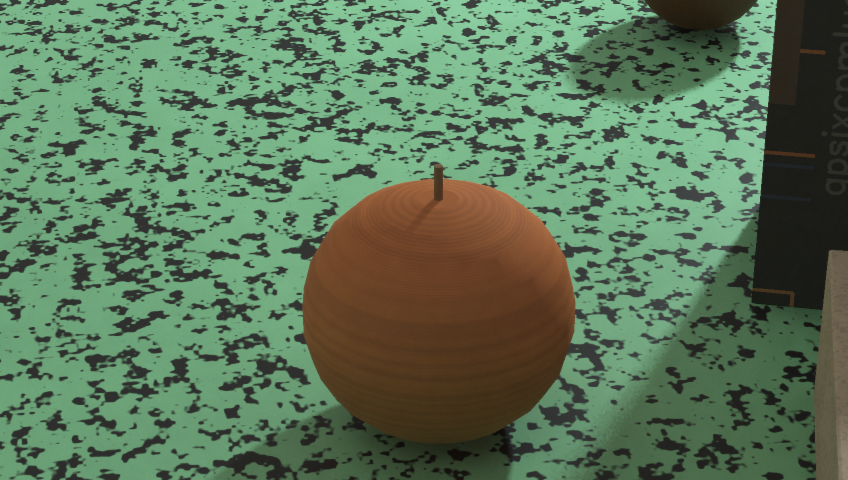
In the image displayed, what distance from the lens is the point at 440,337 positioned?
0.54 metres

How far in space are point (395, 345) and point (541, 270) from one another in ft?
0.15

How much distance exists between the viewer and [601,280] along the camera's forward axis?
0.66 metres

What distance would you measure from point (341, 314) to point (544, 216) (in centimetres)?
16.7

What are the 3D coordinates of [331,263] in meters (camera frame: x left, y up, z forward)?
(0.025, -0.006, 0.556)

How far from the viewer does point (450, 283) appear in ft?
1.77

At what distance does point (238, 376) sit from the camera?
0.61 metres

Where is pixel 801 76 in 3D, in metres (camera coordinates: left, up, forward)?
(-0.113, 0.049, 0.607)

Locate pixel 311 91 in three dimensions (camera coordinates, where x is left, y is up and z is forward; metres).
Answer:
(0.044, 0.058, 0.791)

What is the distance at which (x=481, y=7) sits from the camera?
86.4 centimetres

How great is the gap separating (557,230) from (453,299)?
0.521 ft

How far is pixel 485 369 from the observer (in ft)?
1.78

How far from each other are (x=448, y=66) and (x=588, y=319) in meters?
0.20

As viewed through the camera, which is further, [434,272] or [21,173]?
[21,173]

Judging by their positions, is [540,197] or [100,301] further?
[540,197]

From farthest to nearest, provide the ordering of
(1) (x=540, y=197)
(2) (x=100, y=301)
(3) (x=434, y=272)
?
(1) (x=540, y=197) → (2) (x=100, y=301) → (3) (x=434, y=272)

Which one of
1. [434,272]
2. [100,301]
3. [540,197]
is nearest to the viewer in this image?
[434,272]

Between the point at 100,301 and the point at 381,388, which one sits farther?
the point at 100,301

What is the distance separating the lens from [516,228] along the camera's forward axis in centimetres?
55.6

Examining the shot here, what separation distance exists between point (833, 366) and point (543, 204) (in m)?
0.20

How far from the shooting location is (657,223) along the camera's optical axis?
696mm

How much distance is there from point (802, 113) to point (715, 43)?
22.1 cm

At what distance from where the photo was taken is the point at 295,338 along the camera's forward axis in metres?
0.63
